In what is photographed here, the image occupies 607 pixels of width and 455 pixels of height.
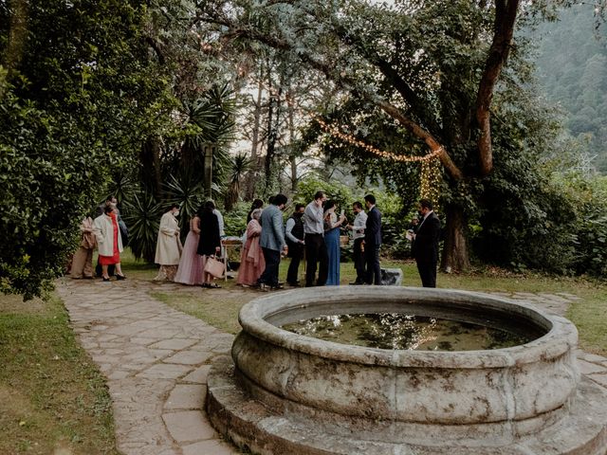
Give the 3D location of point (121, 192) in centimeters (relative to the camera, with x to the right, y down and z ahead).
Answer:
(-454, -87, 1245)

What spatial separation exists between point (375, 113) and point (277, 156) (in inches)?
357

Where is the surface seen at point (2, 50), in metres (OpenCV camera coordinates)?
(-2.50, -1.47, 4.13)

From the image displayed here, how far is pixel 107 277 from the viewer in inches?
390

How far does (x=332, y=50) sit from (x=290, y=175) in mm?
17912

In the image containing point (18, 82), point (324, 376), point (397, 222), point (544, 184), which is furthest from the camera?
point (397, 222)

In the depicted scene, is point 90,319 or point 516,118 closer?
point 90,319

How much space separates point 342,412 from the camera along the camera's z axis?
3070 mm

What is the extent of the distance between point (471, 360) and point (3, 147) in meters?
3.31

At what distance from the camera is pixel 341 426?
3.08m

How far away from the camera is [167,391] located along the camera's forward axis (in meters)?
4.24

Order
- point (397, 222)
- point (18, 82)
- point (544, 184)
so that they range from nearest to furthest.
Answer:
point (18, 82), point (544, 184), point (397, 222)

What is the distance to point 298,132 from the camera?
1373 cm

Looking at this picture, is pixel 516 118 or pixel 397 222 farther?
pixel 397 222

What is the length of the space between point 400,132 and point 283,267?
4.34 meters

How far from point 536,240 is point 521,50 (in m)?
4.53

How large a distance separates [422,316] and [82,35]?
14.4 feet

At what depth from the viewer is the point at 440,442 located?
2922 mm

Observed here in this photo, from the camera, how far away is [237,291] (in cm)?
906

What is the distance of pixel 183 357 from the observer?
16.9ft

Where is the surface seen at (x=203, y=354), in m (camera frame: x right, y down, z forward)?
(-1.05, 1.34, 5.25)

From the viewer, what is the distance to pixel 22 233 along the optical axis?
3.90m

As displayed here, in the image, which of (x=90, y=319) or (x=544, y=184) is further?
(x=544, y=184)
